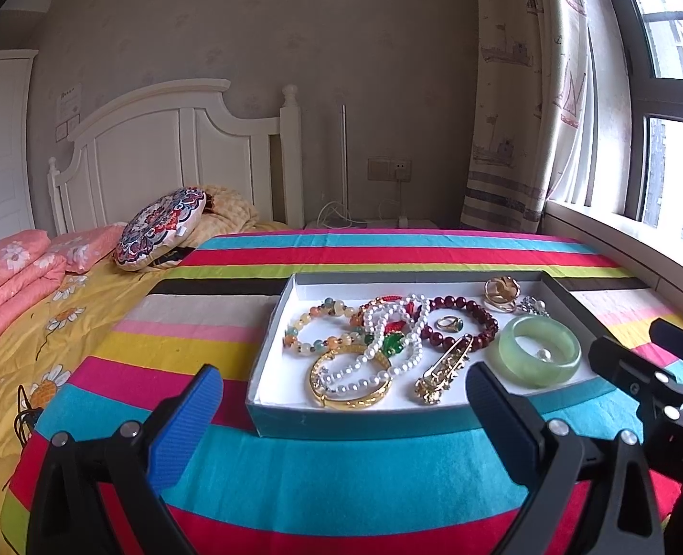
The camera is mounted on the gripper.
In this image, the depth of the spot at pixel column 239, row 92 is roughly 979mm.
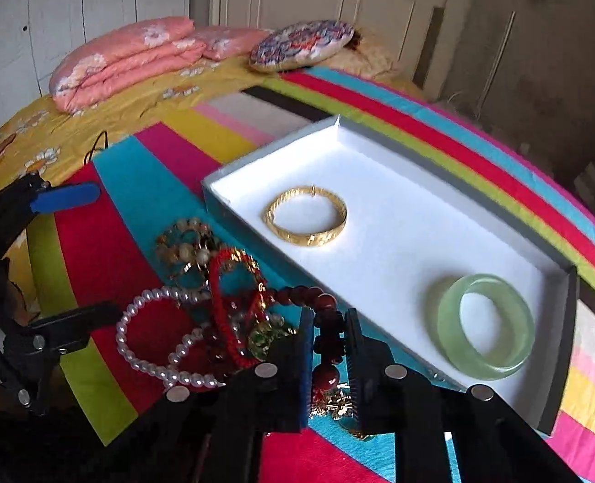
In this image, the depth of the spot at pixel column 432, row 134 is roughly 344mm.
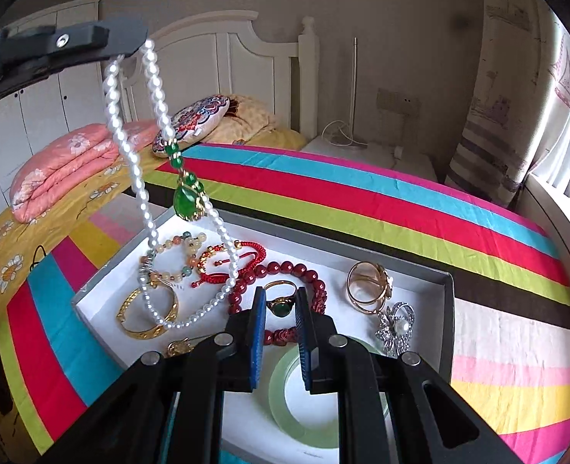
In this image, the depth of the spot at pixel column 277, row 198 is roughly 311mm.
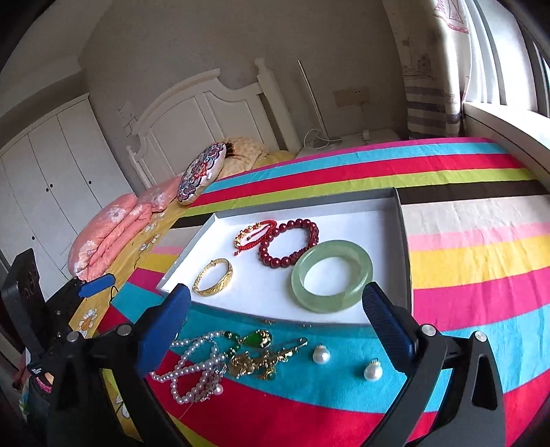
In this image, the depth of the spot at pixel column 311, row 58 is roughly 807mm.
